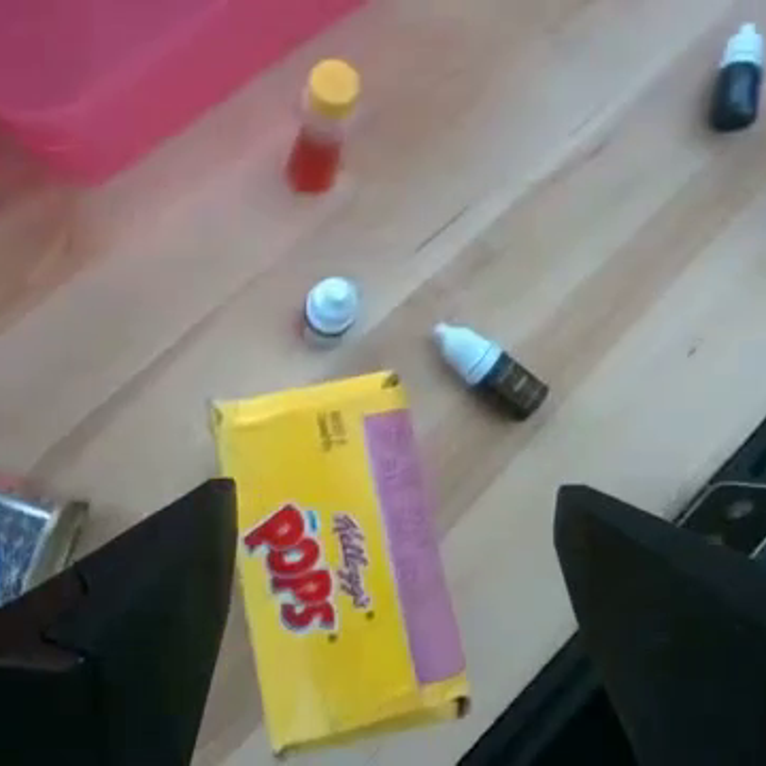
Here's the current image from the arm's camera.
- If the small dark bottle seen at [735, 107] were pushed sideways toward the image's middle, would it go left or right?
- Left
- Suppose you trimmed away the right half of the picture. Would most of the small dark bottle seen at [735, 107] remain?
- No
